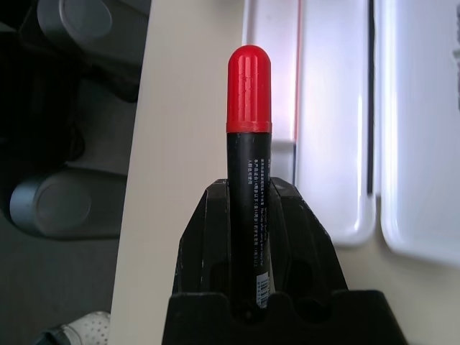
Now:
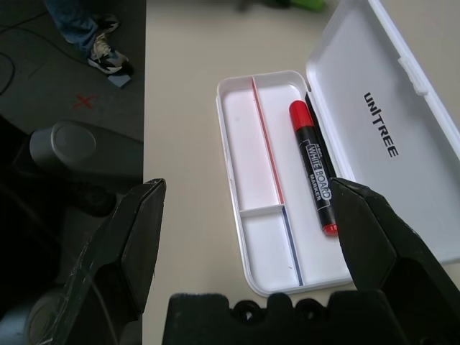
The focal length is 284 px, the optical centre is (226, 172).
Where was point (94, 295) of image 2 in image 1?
on the gripper
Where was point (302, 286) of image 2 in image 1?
hidden
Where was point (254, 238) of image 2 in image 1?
hidden
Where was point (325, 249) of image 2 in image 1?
[329, 204]
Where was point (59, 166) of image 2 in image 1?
[70, 43]
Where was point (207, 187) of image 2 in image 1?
[211, 101]
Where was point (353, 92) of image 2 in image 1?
out of view
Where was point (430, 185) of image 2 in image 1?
out of view
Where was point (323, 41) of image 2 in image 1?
out of view
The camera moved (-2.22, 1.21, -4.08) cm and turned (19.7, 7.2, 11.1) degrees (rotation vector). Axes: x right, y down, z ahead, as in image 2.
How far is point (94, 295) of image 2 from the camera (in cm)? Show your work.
Match in image 1: it moves with the camera, so can't triangulate
Estimated depth ≈ 6.7 cm
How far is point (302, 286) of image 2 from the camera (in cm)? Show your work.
Match in image 1: hidden, so can't triangulate
Estimated depth ≈ 19.5 cm
